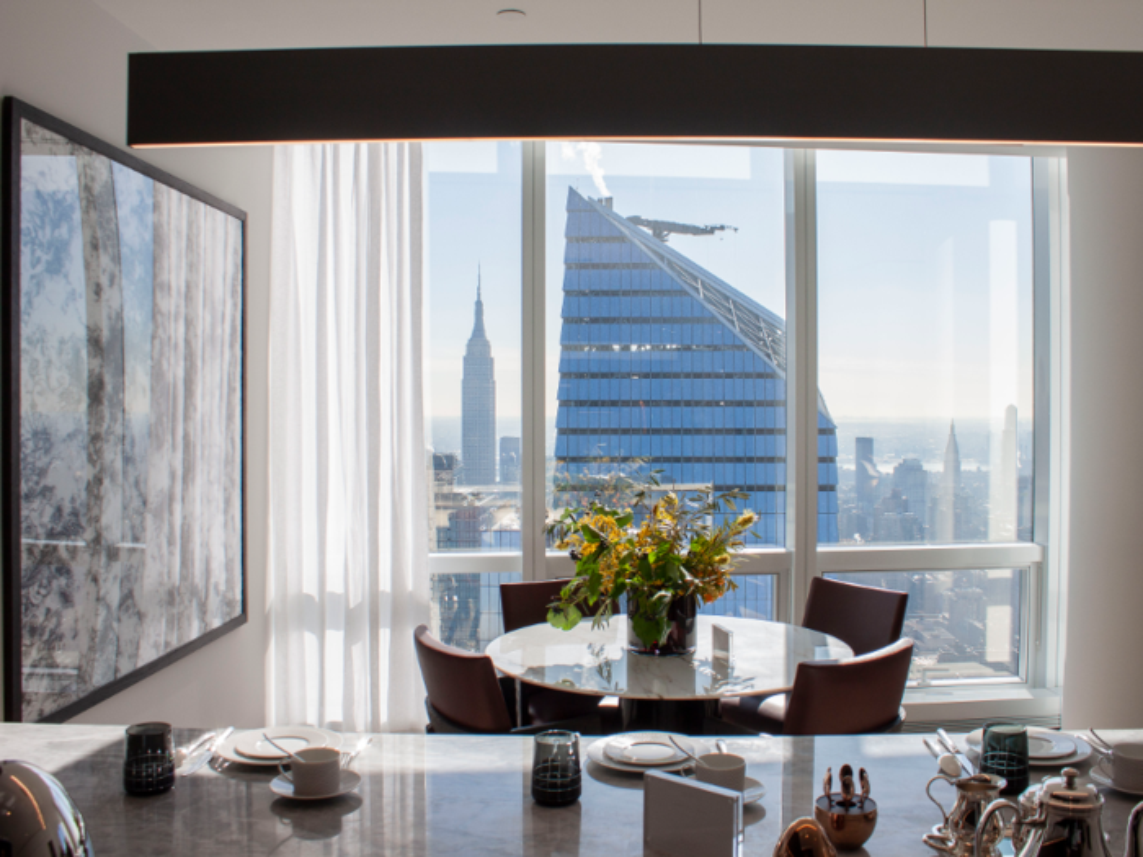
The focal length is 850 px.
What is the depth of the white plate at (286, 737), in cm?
160.4
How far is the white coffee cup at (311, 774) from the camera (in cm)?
141.1
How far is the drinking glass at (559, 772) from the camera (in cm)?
140.3
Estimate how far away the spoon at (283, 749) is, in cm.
158.1
